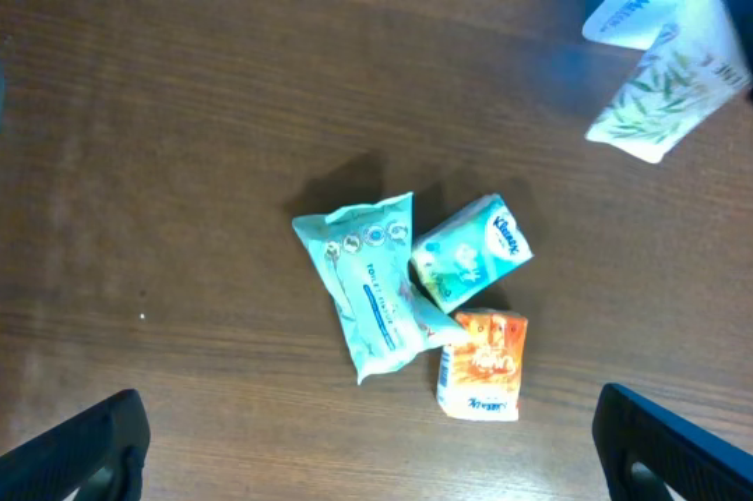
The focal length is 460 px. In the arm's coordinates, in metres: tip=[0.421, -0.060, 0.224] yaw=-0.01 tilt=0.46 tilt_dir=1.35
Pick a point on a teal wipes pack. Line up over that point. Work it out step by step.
Teal wipes pack: pixel (355, 239)
Where the gripper would land: (340, 301)
Offset right in the image ≈ 0.010 m
Offset up in the image ≈ 0.040 m
Image right, in the arm's axes = (cos(yaw), sin(yaw)) = (cos(-0.01), sin(-0.01)) = (1.000, -0.010)
Image up, in the arm's axes = (-sin(yaw), cos(yaw)) = (0.010, 1.000)
Move = offset right × image right + offset up × image up = 0.010 × (1.000, -0.010) + 0.040 × (0.010, 1.000) = (0.010, 0.040) m
Target = tip + move = (0.421, -0.060) + (0.010, 0.040) = (0.431, -0.020) m
Distance to move = √(0.010² + 0.040²) = 0.041 m
Already lined up (within 0.02 m)? 0.041 ≥ 0.02, so no
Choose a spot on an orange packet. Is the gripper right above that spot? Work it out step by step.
Orange packet: pixel (479, 378)
Where the gripper would land: (340, 301)
Offset right in the image ≈ 0.096 m
Offset up in the image ≈ -0.054 m
Image right, in the arm's axes = (cos(yaw), sin(yaw)) = (cos(-0.01), sin(-0.01)) = (1.000, -0.010)
Image up, in the arm's axes = (-sin(yaw), cos(yaw)) = (0.010, 1.000)
Move = offset right × image right + offset up × image up = 0.096 × (1.000, -0.010) + (-0.054) × (0.010, 1.000) = (0.095, -0.055) m
Target = tip + move = (0.421, -0.060) + (0.095, -0.055) = (0.516, -0.115) m
Distance to move = √(0.095² + (-0.055)²) = 0.110 m
Lined up (within 0.02 m)? 0.110 ≥ 0.02, so no
